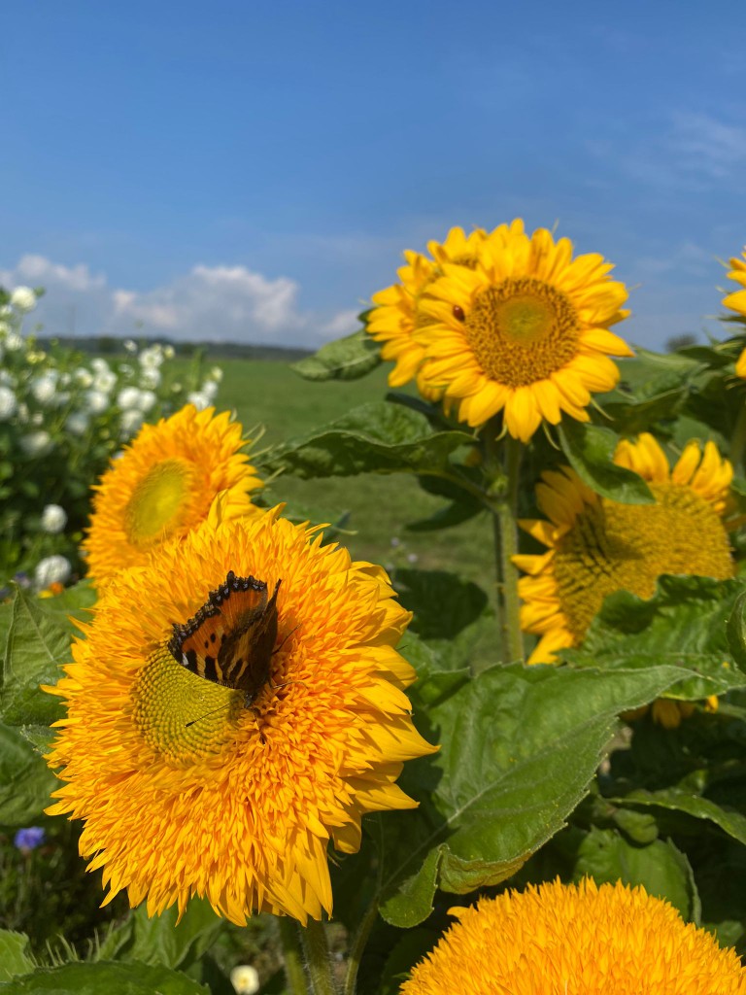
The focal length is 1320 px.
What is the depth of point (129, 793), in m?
0.51
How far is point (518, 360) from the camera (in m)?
0.69
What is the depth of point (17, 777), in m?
0.59
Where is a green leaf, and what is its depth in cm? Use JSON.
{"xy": [498, 773], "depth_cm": 57.7}
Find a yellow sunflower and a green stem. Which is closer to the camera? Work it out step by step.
Yellow sunflower: at (221, 751), depth ≈ 50.7 cm
Green stem: at (504, 534), depth ≈ 72.6 cm
Depths: 50.7 < 72.6
Answer: yellow sunflower
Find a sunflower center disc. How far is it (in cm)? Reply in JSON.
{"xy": [637, 550], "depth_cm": 72.2}
